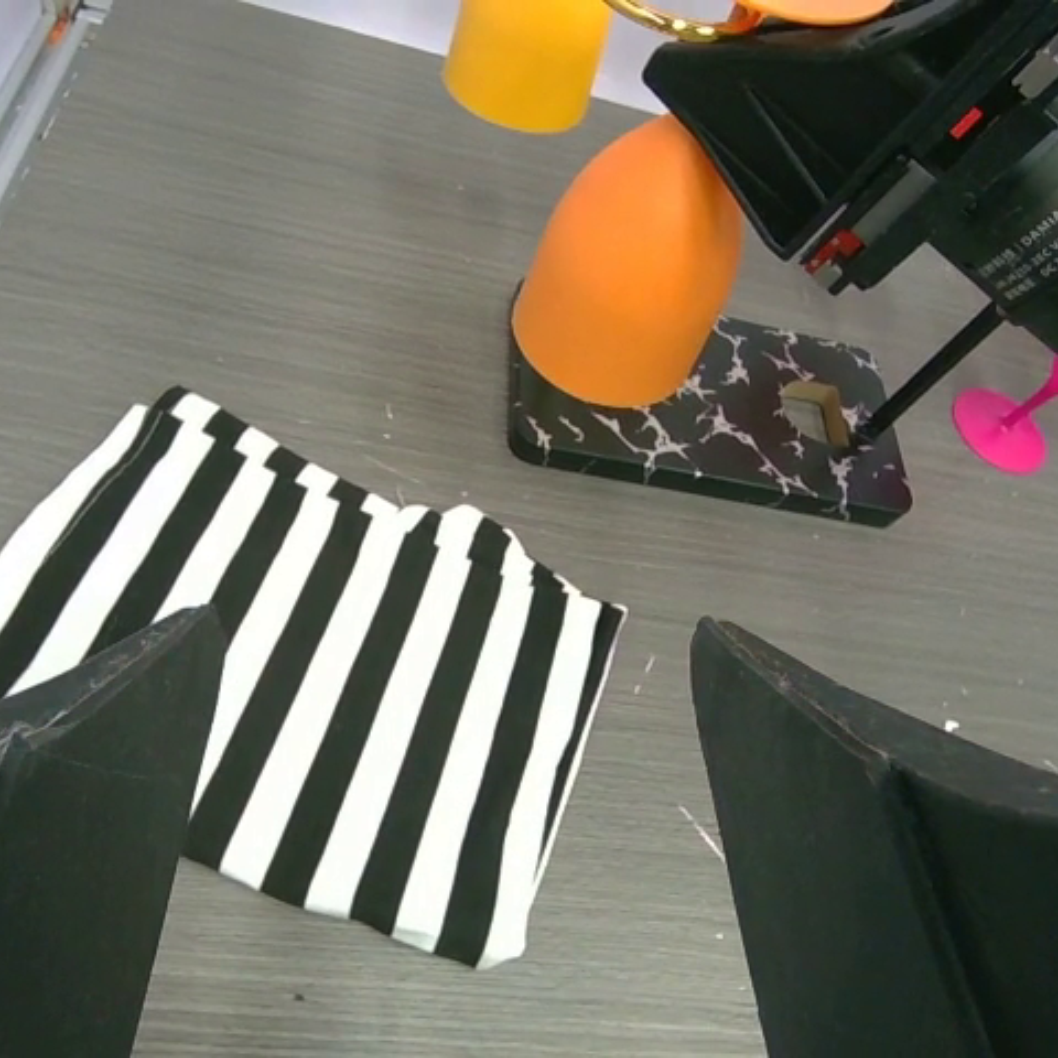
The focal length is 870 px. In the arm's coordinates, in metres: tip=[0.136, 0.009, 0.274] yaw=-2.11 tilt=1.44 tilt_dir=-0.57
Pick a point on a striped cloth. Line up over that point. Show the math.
Striped cloth: pixel (415, 671)
Spot straight below the gripper: (326, 881)
Error right in the image ~ 0.034 m
Error up in the image ~ 0.099 m
Image right, in the arm's axes = (cos(yaw), sin(yaw)) = (cos(-2.11), sin(-2.11)) = (-0.513, -0.858)
Image up, in the arm's axes = (-sin(yaw), cos(yaw)) = (0.858, -0.513)
Move = error right * image right + error up * image up = 0.034 * (-0.513, -0.858) + 0.099 * (0.858, -0.513) = (0.068, -0.080) m
Goal = tip + move = (0.136, 0.009) + (0.068, -0.080) = (0.204, -0.071) m
Distance to move = sqrt(0.068**2 + (-0.080)**2) = 0.105 m
Lined up already (within 0.02 m)? 0.105 >= 0.02, so no
